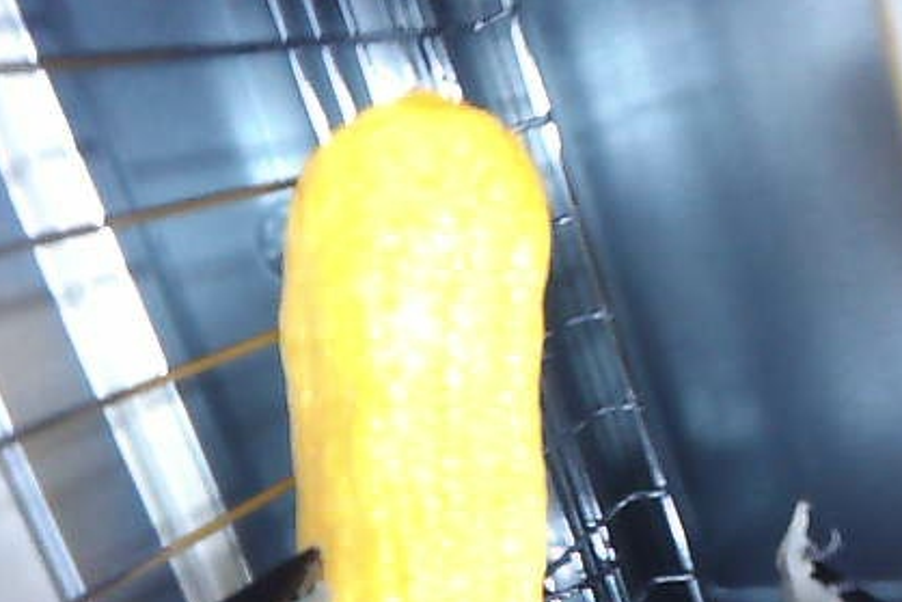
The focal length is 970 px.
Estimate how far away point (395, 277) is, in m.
0.141
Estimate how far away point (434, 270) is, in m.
0.143
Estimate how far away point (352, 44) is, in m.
0.262
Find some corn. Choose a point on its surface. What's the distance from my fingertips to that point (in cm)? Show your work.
Where the fingertips would meet: at (562, 575), depth ≈ 13.4 cm
Corn: at (419, 499), depth ≈ 14.4 cm
Forward = object depth − fingertip depth = 14.4 − 13.4 = 1.0 cm
Right of the fingertips ≈ -2.1 cm
Down from the fingertips ≈ -0.9 cm
Distance = √(forward² + right² + down²) = √(1.0² + (-2.1)² + (-0.9)²) = 2.5 cm
